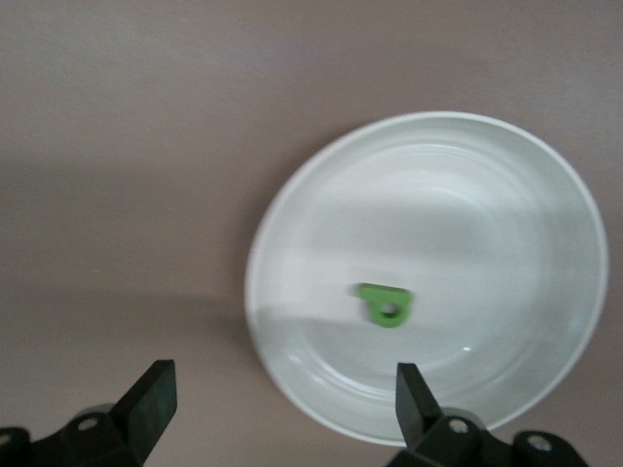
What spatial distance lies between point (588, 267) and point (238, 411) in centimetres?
23.1

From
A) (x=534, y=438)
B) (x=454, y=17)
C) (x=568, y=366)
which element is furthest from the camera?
(x=568, y=366)

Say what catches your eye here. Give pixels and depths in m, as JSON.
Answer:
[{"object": "beige plate", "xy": [545, 194], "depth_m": 0.203}]

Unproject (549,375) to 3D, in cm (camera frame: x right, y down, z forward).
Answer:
(14.3, 8.5, 22.6)

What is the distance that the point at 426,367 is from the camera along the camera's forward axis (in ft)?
0.791

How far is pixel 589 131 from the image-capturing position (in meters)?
0.210

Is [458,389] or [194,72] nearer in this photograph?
[194,72]

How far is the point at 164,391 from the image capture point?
0.139 metres

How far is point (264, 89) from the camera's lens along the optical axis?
0.201 meters

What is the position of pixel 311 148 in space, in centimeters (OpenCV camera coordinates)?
(-0.2, -4.8, 21.0)

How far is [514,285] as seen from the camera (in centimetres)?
22.6

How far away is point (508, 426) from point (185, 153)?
276 mm

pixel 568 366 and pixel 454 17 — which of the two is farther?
pixel 568 366

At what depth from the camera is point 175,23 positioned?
19.2 centimetres

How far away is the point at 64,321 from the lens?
233 millimetres

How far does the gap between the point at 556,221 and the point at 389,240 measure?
92mm

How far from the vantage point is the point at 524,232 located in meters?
0.216
